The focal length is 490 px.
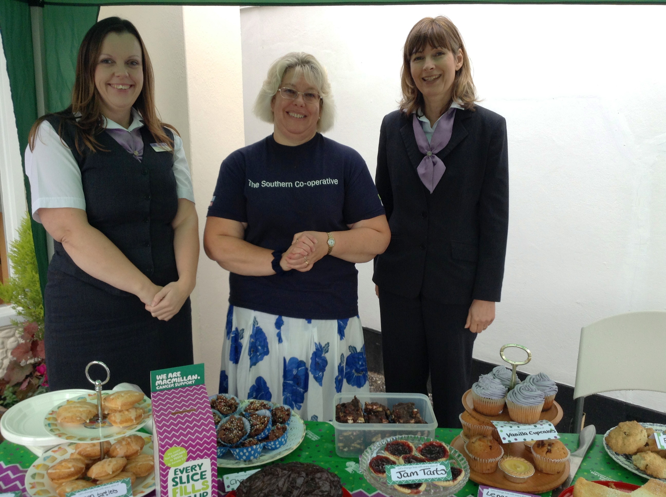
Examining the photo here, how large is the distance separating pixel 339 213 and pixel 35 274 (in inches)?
79.1

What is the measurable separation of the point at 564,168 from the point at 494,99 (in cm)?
66

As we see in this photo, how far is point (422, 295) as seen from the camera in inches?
79.3

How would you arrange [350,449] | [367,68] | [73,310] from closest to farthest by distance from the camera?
[350,449], [73,310], [367,68]

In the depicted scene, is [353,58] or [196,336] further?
[353,58]

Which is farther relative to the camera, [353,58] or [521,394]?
[353,58]

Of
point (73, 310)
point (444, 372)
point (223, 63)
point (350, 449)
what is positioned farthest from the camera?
point (223, 63)

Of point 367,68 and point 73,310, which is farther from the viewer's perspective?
point 367,68

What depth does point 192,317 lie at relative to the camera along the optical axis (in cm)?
302

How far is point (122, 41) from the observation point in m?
1.61

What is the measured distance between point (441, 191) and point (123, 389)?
1.32m

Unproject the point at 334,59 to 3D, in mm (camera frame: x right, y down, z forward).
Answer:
(10, -1610, 4176)

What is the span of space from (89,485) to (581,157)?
295 cm

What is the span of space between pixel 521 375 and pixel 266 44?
11.8 ft

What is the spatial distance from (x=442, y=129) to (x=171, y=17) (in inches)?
68.0

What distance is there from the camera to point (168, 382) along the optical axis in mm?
950

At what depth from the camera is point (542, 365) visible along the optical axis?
3.21 meters

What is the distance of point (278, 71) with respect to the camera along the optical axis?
178 cm

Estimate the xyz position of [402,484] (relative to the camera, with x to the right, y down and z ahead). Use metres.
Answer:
(0.14, 0.48, 1.01)

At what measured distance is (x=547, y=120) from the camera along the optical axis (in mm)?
3047

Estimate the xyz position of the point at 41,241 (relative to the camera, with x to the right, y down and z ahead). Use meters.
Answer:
(-1.15, -0.03, 1.93)

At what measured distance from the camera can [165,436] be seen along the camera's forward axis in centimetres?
86

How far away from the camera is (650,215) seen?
271cm
